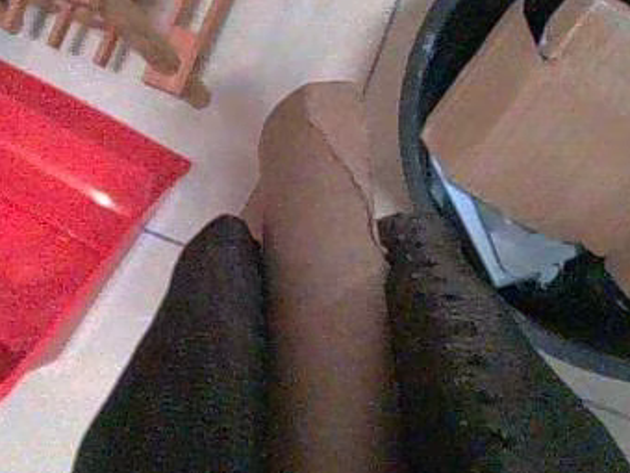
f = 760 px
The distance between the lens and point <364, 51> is 0.656 m.
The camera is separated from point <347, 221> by 0.092 m.
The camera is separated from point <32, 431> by 0.676 m.
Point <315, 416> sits 0.072 m from the camera.
